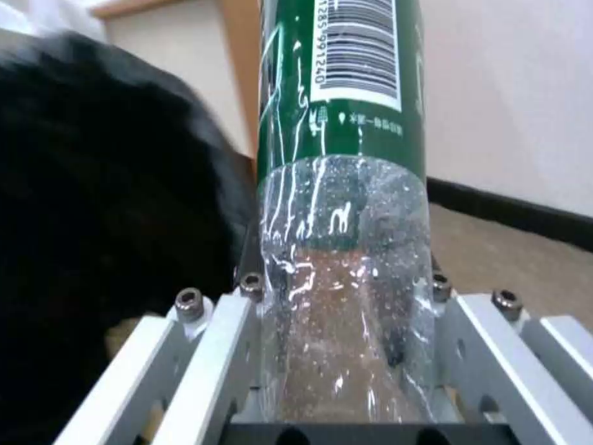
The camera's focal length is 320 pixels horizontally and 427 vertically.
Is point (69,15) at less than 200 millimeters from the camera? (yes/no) No.
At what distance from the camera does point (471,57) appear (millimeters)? Its depth is about 540 millimeters.
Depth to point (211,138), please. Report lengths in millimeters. I'd say 190 millimeters.
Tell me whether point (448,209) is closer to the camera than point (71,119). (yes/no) No.
